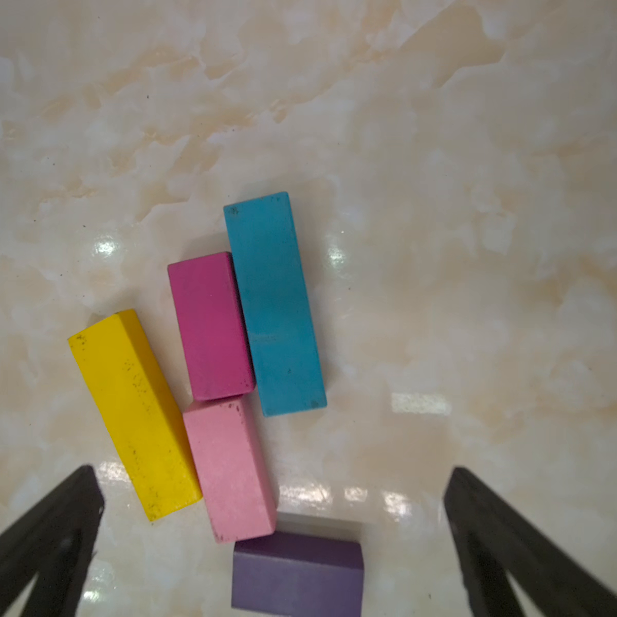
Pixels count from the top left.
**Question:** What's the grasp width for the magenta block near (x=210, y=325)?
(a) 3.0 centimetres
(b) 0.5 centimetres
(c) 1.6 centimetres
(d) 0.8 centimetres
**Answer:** a

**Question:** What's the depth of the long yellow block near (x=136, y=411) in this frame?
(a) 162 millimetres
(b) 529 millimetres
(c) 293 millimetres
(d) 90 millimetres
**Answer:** a

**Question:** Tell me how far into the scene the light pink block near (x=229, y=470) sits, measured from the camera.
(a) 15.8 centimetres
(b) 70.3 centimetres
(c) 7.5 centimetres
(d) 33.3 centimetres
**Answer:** a

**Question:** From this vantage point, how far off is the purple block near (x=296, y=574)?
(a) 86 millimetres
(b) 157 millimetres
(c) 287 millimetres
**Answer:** b

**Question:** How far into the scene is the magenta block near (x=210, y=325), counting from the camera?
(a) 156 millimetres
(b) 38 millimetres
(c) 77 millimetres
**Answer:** a

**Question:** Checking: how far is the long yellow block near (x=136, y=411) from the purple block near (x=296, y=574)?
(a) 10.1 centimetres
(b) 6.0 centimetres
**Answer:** a

